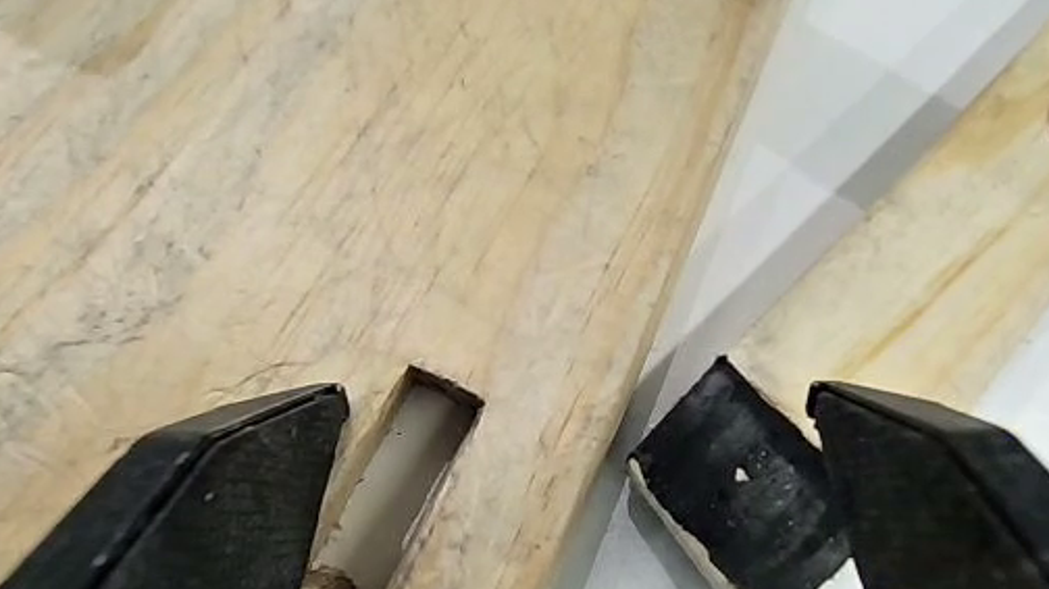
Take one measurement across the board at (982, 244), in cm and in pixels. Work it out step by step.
Real size ≈ 3.3 cm
Opposite edges: (908, 174), (1046, 305)
Apparent size = √((1046 − 908)² + (305 − 174)²) = 190 px
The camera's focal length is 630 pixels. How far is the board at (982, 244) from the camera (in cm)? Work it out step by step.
Depth = focal length × real size / apparent size = 630 × 3.3 / 190 = 10.9 cm
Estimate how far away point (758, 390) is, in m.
0.104
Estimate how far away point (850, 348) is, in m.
0.105
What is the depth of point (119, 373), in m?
0.100
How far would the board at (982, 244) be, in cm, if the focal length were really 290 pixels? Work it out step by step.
Depth = focal length × real size / apparent size = 290 × 3.3 / 190 = 5.0 cm
